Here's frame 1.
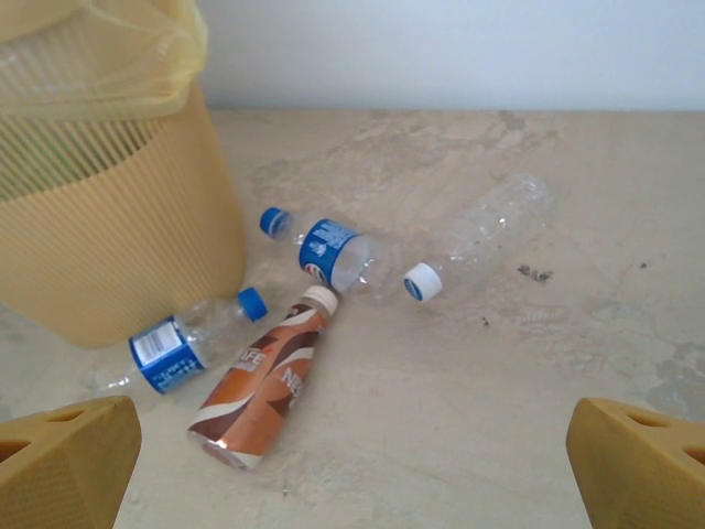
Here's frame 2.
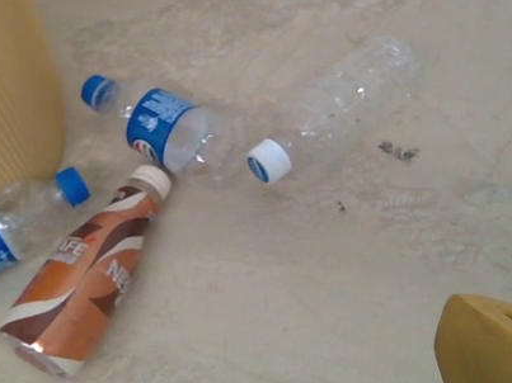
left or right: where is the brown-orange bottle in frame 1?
left
